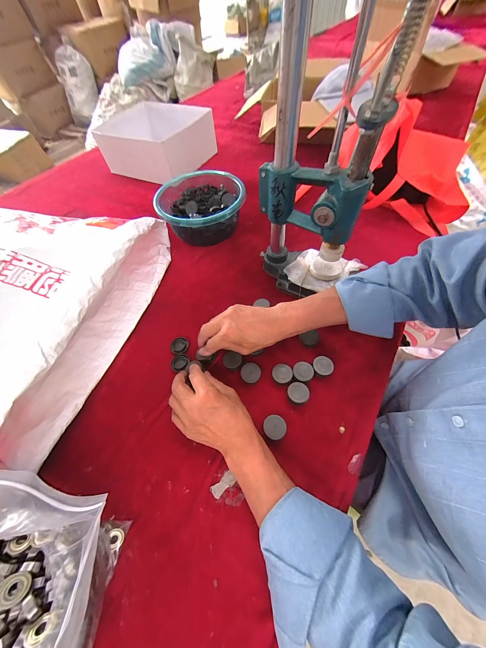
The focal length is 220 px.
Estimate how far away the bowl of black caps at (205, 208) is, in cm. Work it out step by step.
Edge pixels: (152, 201), (245, 201)
Physical size: about 23.2 cm
Size in pixels = 245 - 152 = 93 px
Depth = focal length * physical size / size in pixels = 220 * 23.2 / 93 = 54.9 cm
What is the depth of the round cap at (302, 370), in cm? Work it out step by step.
Edge pixels: (292, 372), (314, 372)
Physical size: about 3.5 cm
Size in pixels = 314 - 292 = 22 px
Depth = focal length * physical size / size in pixels = 220 * 3.5 / 22 = 35.0 cm
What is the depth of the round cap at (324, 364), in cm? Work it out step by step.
Edge pixels: (312, 365), (334, 365)
Physical size: about 3.5 cm
Size in pixels = 334 - 312 = 22 px
Depth = focal length * physical size / size in pixels = 220 * 3.5 / 22 = 35.0 cm
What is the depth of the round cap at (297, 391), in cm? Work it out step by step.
Edge pixels: (298, 381), (298, 404)
Physical size: about 3.6 cm
Size in pixels = 404 - 381 = 23 px
Depth = focal length * physical size / size in pixels = 220 * 3.6 / 23 = 34.4 cm
